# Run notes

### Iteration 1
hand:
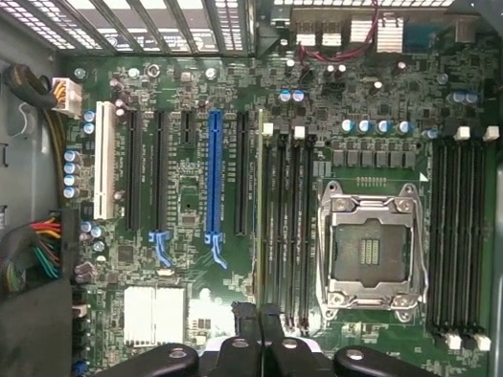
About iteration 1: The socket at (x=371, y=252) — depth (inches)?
11.0 inches
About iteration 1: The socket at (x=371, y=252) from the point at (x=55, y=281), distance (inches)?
8.7 inches

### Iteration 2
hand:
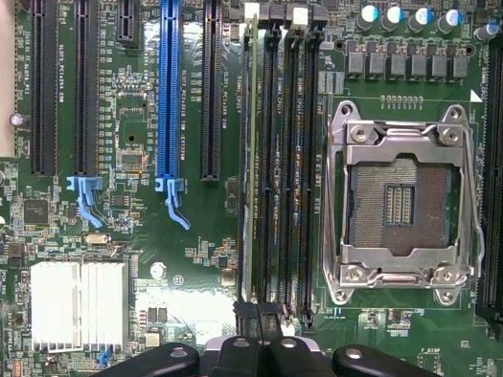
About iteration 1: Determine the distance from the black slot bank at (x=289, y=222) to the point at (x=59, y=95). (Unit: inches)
7.3 inches
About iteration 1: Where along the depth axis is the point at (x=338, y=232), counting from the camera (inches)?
11.0 inches

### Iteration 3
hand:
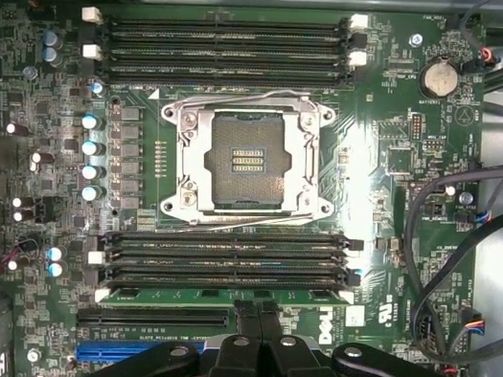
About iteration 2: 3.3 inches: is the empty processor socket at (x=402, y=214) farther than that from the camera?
yep
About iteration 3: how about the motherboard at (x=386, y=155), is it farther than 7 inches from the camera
yep
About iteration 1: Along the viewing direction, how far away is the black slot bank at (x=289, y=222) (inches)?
11.1 inches
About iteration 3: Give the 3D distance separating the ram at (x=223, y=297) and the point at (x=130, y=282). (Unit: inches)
2.3 inches
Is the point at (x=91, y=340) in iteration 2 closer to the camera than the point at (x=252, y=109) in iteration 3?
yep
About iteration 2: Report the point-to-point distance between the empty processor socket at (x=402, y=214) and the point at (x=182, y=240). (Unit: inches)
4.4 inches
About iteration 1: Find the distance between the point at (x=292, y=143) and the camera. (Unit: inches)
11.0 inches
